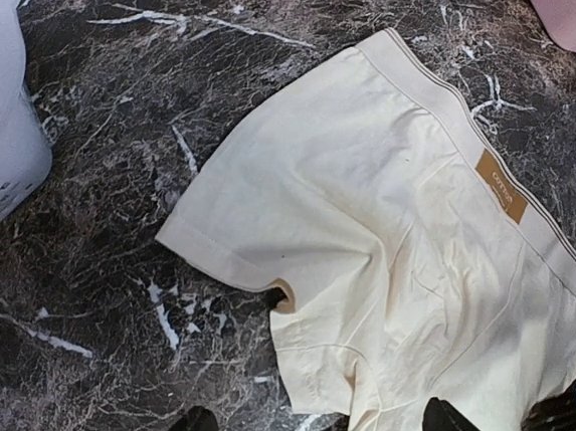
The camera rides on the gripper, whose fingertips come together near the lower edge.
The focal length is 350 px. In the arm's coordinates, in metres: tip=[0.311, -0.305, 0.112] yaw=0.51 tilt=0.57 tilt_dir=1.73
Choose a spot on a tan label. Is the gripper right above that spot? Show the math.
Tan label: at (513, 203)
Spot straight below the gripper: (283, 356)
Error right in the picture ≈ 0.169 m
Error up in the picture ≈ 0.093 m
Picture right, in the arm's axes = (cos(yaw), sin(yaw)) = (cos(0.51), sin(0.51)) = (0.873, 0.488)
Picture up, in the arm's axes = (-sin(yaw), cos(yaw)) = (-0.488, 0.873)
Move = error right × picture right + error up × picture up = 0.169 × (0.873, 0.488) + 0.093 × (-0.488, 0.873) = (0.102, 0.164) m
New position = tip + move = (0.311, -0.305) + (0.102, 0.164) = (0.413, -0.141) m
Length of the move = √(0.102² + 0.164²) = 0.193 m
Lined up (within 0.02 m)? 0.193 ≥ 0.02, so no
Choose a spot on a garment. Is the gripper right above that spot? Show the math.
Garment: at (358, 194)
Spot straight below the gripper: (283, 356)
Error right in the picture ≈ 0.046 m
Error up in the picture ≈ 0.092 m
Picture right, in the arm's axes = (cos(yaw), sin(yaw)) = (cos(0.51), sin(0.51)) = (0.873, 0.488)
Picture up, in the arm's axes = (-sin(yaw), cos(yaw)) = (-0.488, 0.873)
Move = error right × picture right + error up × picture up = 0.046 × (0.873, 0.488) + 0.092 × (-0.488, 0.873) = (-0.005, 0.103) m
New position = tip + move = (0.311, -0.305) + (-0.005, 0.103) = (0.306, -0.202) m
Length of the move = √((-0.005)² + 0.103²) = 0.103 m
Lined up (within 0.02 m)? 0.103 ≥ 0.02, so no
